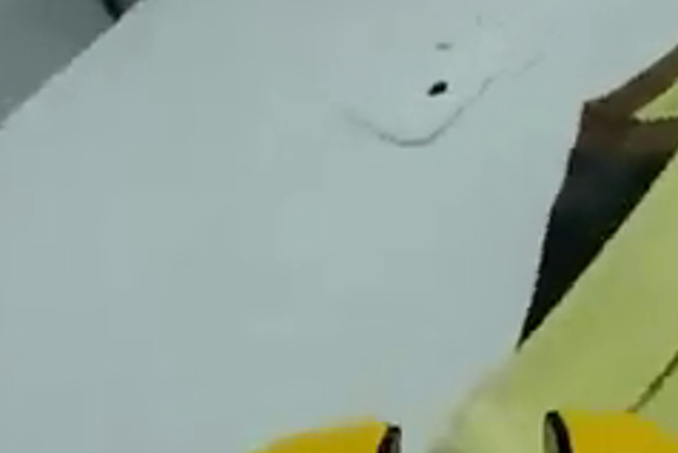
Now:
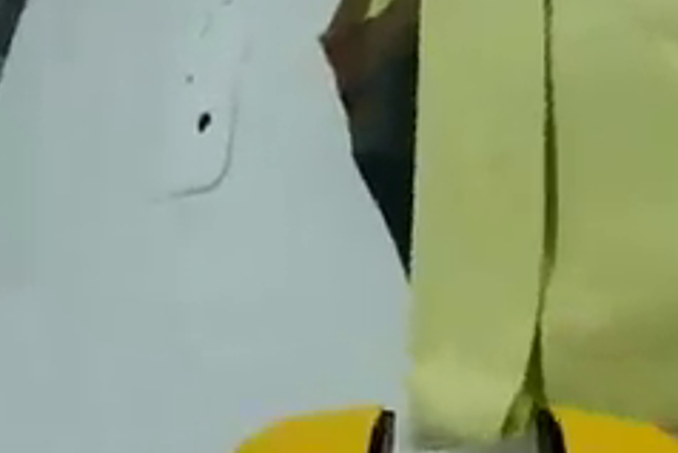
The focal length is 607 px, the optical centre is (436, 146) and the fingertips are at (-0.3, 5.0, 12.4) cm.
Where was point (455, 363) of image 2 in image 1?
[508, 426]
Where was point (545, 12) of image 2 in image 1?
out of view
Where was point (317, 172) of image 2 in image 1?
[509, 199]
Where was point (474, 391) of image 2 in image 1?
out of view
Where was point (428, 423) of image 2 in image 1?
[463, 452]
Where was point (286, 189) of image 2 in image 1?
[471, 192]
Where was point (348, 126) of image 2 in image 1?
[562, 185]
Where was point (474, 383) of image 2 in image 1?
[520, 448]
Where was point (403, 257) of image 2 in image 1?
[530, 321]
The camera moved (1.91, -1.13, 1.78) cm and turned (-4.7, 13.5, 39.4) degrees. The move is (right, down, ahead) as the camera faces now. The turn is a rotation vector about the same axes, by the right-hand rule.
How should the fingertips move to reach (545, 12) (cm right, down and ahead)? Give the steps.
Match in image 1: out of view, so can't triangulate
Depth ≈ 16.5 cm
Right of the camera = (x − centre x) × depth ÷ focal length = (545 − 436) × 16.5 ÷ 607 = 3.0 cm
Down from the camera = (y − centre y) × depth ÷ focal length = (12 − 146) × 16.5 ÷ 607 = -3.6 cm
Offset = (right, down, depth) − fingertips = (3.0, -3.6, 16.5) − (-0.3, 5.0, 12.4) = (3.3, -8.6, 4.1) cm
If I closed now, would that point be between the fingertips? no
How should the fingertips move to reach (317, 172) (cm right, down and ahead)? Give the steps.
Match in image 1: (509, 199)
Lens distortion: small
Without the rotation = (509, 199) rotated by (4.7, -13.5, -39.4) degrees = (377, 142)
Parallax in x = 377 − 317 = 60 px
Pixels from centre = 377 − 436 = -59 px
Depth = (focal length × move right − pixels from centre × move ahead) ÷ parallax = (607 × 1.91 − (-59) × 1.78) ÷ 60 = (1159.37 − (-105.02)) ÷ 60 = 1264.39 ÷ 60 = 21.1 cm
Right of the camera = (x − centre x) × depth ÷ focal length = (317 − 436) × 21.1 ÷ 607 = -4.1 cm
Down from the camera = (y − centre y) × depth ÷ focal length = (172 − 146) × 21.1 ÷ 607 = 0.9 cm
Offset = (right, down, depth) − fingertips = (-4.1, 0.9, 21.1) − (-0.3, 5.0, 12.4) = (-3.8, -4.1, 8.7) cm
If I closed now, would that point be between the fingertips? no
